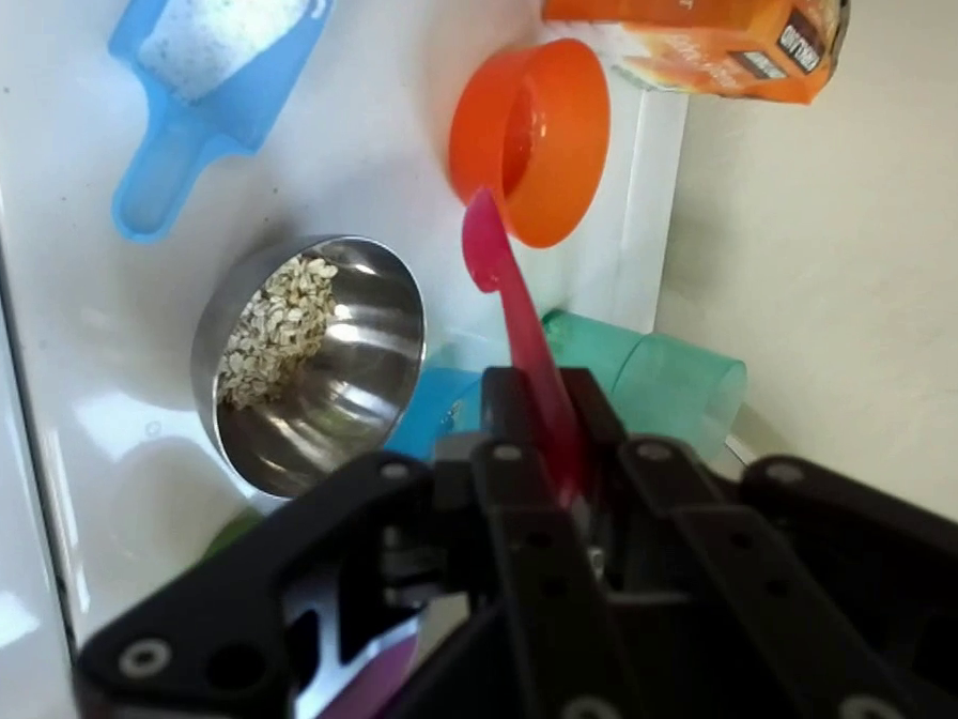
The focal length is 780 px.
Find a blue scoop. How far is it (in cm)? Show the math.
Pixel: (171, 164)
Endpoints: (110, 41), (273, 123)
Size in the image = √((273 - 110)² + (123 - 41)²) = 182 px
Physical size ≈ 6.7 cm
Depth = focal length × physical size / size in the image = 780 × 6.7 / 182 = 28.7 cm
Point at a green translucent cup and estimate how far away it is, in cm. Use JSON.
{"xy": [663, 382], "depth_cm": 52.0}
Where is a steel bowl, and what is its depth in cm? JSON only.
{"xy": [367, 377], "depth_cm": 39.9}
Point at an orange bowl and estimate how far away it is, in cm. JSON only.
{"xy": [565, 153], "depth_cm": 50.5}
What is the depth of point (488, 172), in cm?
43.2
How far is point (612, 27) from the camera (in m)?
0.461
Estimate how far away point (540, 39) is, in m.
0.492
